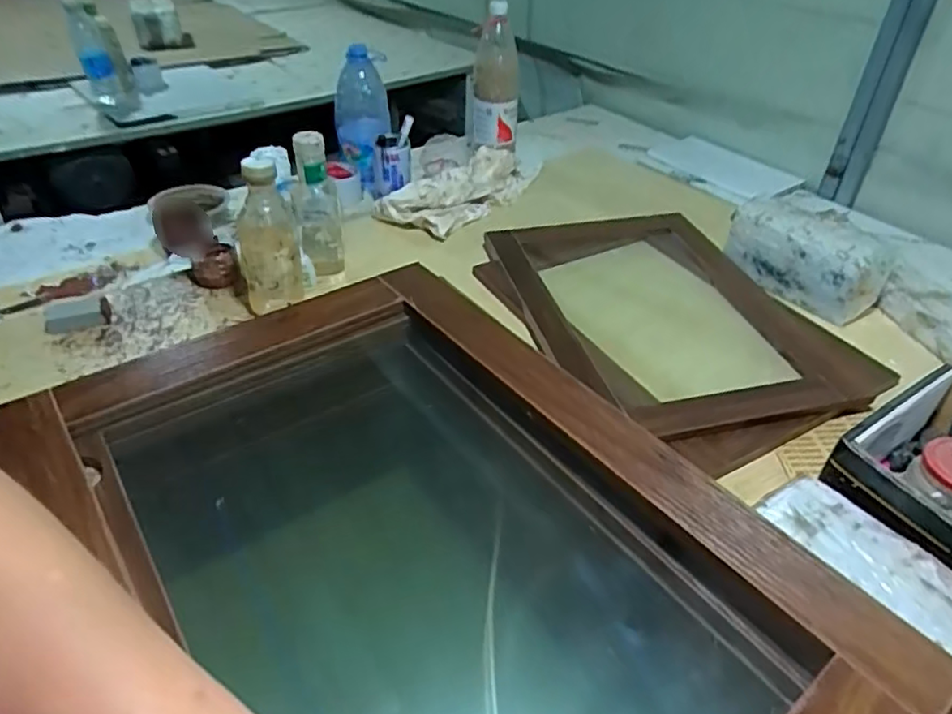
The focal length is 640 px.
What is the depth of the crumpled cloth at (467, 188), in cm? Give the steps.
Edges: (374, 213), (541, 164)
Physical size ~ 31.2 cm
Size in the image = sqrt((541 - 374)**2 + (213 - 164)**2) = 174 px
Distance = focal length * physical size / size in the image = 640 * 31.2 / 174 = 114.8 cm
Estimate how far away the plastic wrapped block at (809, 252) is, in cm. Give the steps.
Edges: (733, 214), (882, 289)
Physical size ~ 24.7 cm
Size in the image = sqrt((882 - 733)**2 + (289 - 214)**2) = 167 px
Distance = focal length * physical size / size in the image = 640 * 24.7 / 167 = 94.7 cm
